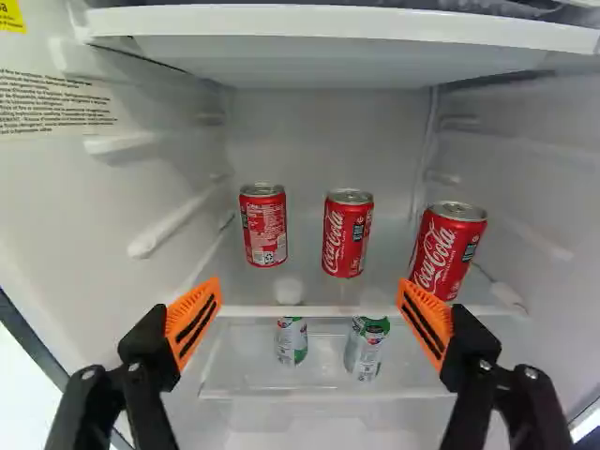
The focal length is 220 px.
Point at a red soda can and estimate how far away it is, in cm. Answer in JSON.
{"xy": [261, 199], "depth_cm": 26.0}
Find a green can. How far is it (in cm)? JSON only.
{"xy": [369, 332], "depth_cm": 29.8}
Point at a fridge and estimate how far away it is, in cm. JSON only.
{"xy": [142, 112], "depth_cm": 20.3}
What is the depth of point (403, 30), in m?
0.137
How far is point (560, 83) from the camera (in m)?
0.201
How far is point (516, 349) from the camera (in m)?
0.254
